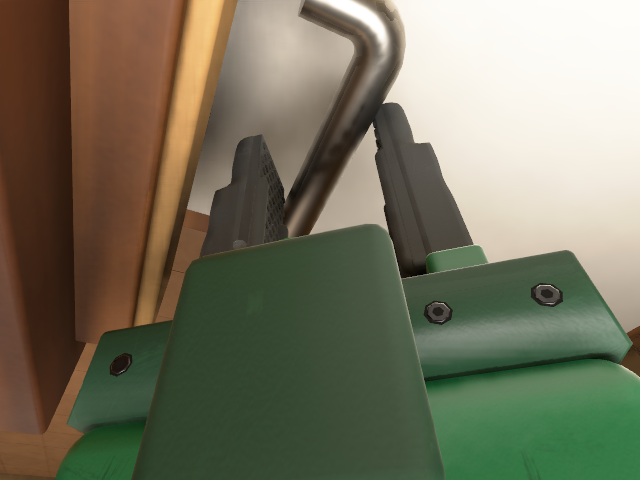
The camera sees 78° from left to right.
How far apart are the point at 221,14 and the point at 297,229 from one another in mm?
103

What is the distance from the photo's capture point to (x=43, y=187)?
75 mm

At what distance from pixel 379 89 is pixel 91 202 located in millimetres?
88

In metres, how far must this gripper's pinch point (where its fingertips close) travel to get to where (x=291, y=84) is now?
0.053

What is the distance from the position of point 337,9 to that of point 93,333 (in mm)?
128

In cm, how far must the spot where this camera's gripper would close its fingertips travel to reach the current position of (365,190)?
8.2

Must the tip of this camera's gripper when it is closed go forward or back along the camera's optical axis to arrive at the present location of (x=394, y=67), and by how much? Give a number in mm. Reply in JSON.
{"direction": "back", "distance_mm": 34}

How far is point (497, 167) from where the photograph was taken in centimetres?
22.2

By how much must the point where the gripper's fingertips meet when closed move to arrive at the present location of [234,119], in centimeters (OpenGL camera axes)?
(-4.5, 2.6, -4.5)

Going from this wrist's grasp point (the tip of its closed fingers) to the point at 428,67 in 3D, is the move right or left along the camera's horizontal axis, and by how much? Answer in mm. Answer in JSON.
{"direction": "right", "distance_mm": 48}

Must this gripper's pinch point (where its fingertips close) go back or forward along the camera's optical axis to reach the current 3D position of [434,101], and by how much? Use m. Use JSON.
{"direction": "forward", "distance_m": 0.040}

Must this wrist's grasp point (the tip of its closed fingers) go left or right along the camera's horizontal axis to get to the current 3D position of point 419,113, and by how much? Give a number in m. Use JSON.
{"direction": "right", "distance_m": 0.048}

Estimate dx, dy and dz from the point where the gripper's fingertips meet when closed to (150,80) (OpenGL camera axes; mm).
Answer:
(-33, -5, 81)

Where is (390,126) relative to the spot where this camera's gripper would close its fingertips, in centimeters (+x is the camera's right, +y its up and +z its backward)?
(2.1, 0.2, 2.6)

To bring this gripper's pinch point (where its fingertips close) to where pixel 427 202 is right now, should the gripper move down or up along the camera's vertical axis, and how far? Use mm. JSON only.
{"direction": "down", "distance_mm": 25}

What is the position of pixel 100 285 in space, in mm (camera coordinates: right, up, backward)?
(-64, -13, -116)

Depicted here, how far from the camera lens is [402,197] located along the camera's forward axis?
10.5cm

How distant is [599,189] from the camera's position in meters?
0.234

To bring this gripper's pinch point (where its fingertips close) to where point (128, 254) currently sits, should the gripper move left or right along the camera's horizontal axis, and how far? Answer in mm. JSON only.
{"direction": "left", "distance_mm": 53}

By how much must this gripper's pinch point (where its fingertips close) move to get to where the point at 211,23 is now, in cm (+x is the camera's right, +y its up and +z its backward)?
(-2.1, 0.3, 8.6)
